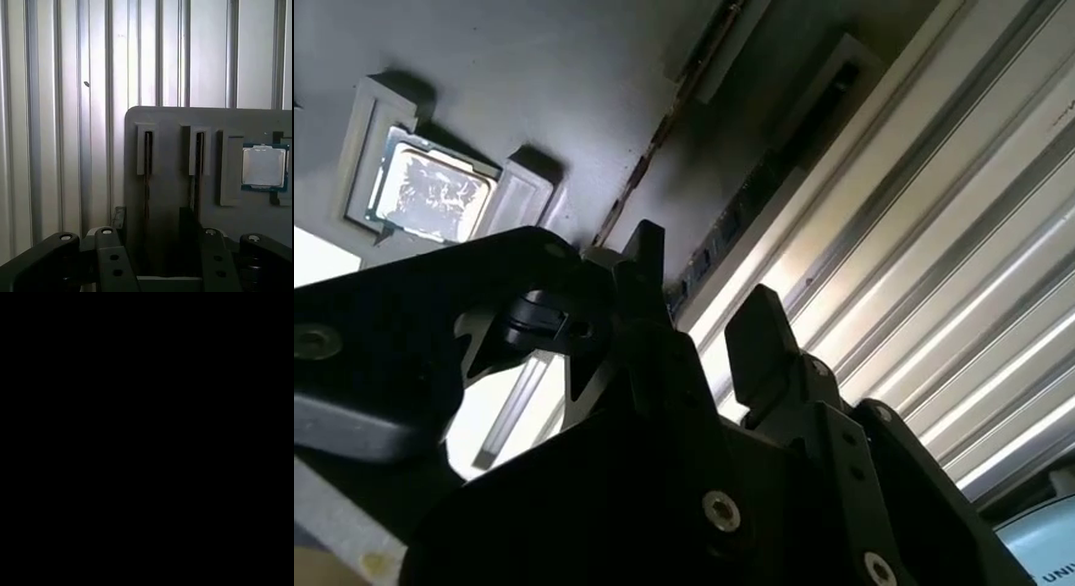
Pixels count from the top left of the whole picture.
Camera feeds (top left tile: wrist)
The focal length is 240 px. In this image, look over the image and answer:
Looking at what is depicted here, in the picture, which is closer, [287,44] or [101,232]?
[101,232]

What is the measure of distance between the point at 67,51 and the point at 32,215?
0.440ft

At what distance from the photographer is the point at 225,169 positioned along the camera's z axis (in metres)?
0.185

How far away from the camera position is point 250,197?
197mm

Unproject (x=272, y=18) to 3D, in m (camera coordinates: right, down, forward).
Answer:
(0.102, -0.103, 0.198)

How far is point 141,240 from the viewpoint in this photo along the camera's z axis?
19.1 centimetres

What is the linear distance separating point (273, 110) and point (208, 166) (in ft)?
0.250

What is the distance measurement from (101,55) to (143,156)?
3.43 inches

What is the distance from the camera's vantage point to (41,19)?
0.183 m

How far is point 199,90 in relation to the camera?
19.6 cm

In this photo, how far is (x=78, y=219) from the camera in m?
0.193

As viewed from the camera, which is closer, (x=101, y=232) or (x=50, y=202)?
(x=101, y=232)

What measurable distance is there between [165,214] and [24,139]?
0.415 feet

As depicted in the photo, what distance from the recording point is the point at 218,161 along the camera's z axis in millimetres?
190

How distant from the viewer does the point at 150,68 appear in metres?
0.192

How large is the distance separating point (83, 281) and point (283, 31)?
0.750ft

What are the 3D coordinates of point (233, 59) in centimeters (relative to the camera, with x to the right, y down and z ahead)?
(7.1, -7.0, 19.7)

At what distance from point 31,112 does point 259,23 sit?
196 mm

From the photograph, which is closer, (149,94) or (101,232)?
(101,232)

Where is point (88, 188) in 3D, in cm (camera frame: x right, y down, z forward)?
(-4.7, 3.4, 19.3)

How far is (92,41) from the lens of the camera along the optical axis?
18.7cm
